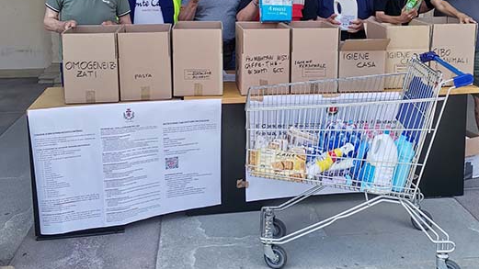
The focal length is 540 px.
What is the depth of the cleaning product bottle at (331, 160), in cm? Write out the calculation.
Edge pixels: (307, 177), (350, 143)
Actual size ≈ 25.1 cm
Apparent size = √((350 − 307)² + (177 − 143)²) = 55 px
Depth = focal length × actual size / apparent size = 540 × 25.1 / 55 = 246.4 cm
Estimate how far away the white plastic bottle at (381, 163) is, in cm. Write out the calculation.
Edge pixels: (387, 134), (375, 189)
Actual size ≈ 26.2 cm
Apparent size = √((387 − 375)² + (189 − 134)²) = 56 px
Depth = focal length × actual size / apparent size = 540 × 26.2 / 56 = 252.6 cm
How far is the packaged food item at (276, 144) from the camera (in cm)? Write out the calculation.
Edge pixels: (267, 144), (288, 144)
Actual size ≈ 9.6 cm
Apparent size = 288 − 267 = 21 px
Depth = focal length × actual size / apparent size = 540 × 9.6 / 21 = 246.9 cm
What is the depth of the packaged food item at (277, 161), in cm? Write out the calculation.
Edge pixels: (249, 163), (306, 163)
Actual size ≈ 26.5 cm
Apparent size = 306 − 249 = 57 px
Depth = focal length × actual size / apparent size = 540 × 26.5 / 57 = 251.1 cm
